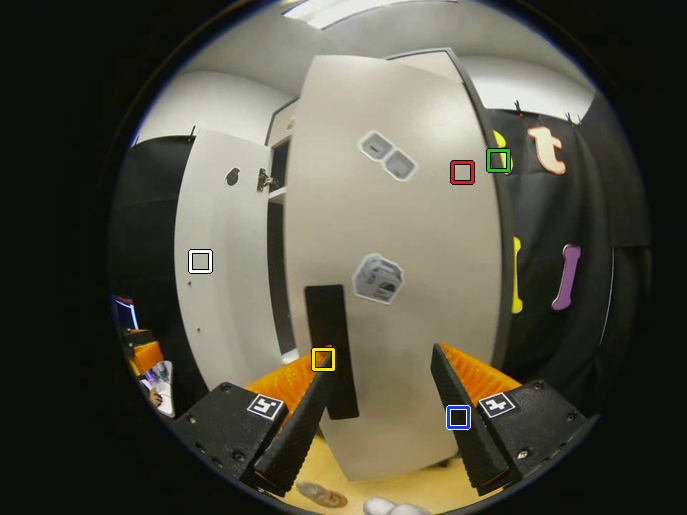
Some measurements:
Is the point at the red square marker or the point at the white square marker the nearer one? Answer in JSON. {"estimate": "point at the red square marker"}
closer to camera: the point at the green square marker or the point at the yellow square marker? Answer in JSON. {"estimate": "point at the yellow square marker"}
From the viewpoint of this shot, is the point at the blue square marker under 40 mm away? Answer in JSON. {"estimate": false}
